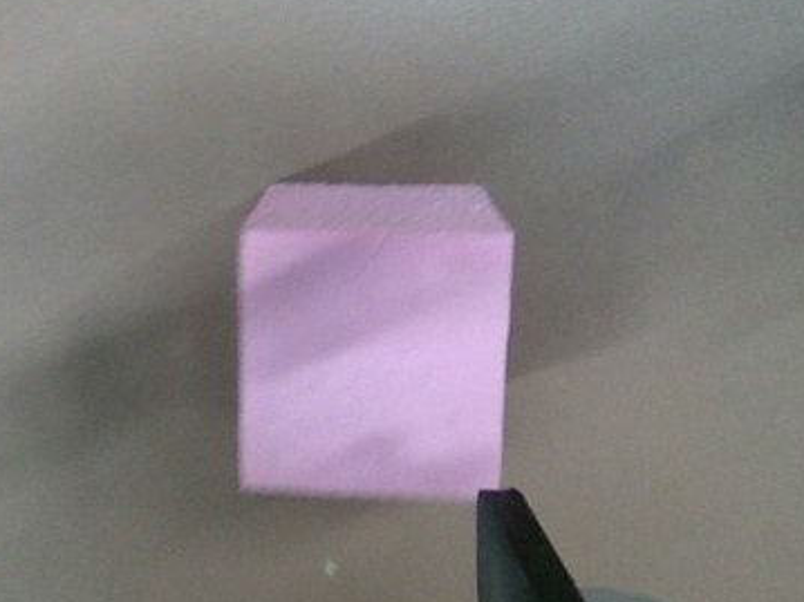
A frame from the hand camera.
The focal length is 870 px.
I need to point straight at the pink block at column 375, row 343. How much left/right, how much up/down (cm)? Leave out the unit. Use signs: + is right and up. +3.1, +2.3
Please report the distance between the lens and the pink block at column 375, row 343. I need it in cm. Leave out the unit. 18.6
